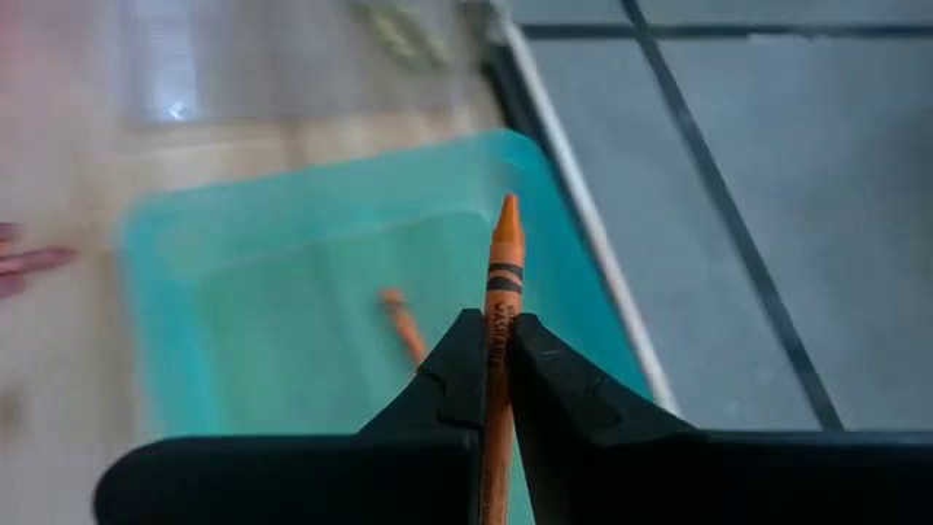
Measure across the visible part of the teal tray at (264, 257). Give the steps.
Real size ≈ 19.9 cm
Edges: (134, 316), (593, 262)
Apparent size = √((593 − 134)² + (316 − 262)²) = 462 px
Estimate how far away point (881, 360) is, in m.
1.402
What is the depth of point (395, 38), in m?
0.327
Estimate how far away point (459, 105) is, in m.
0.321
